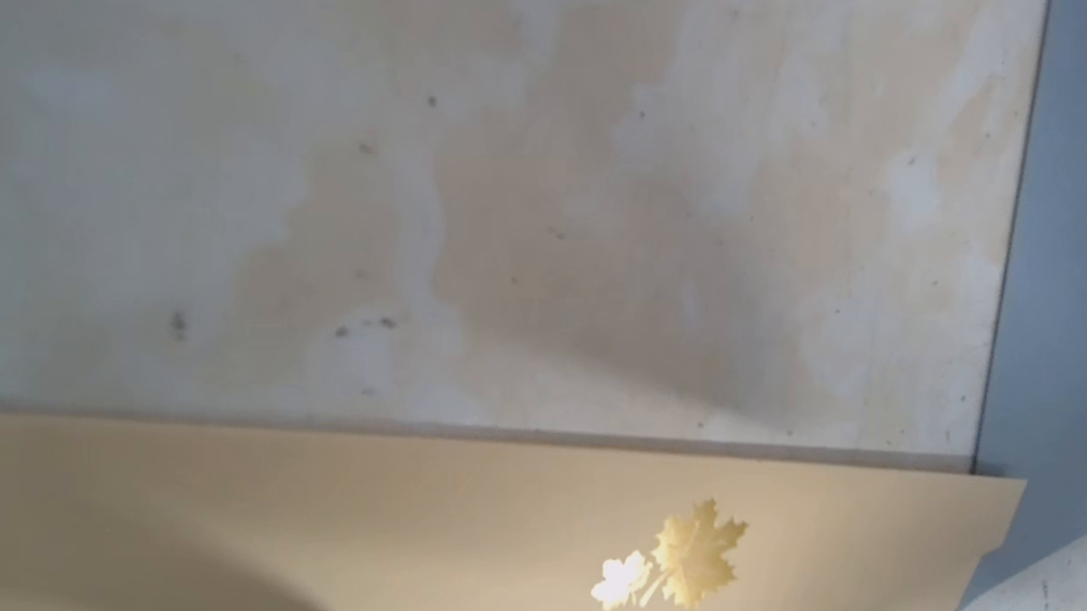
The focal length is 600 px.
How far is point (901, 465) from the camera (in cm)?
14.4
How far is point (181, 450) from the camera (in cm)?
7.5
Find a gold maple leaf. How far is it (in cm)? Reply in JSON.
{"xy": [688, 551], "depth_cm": 12.0}
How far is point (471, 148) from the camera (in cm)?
8.0
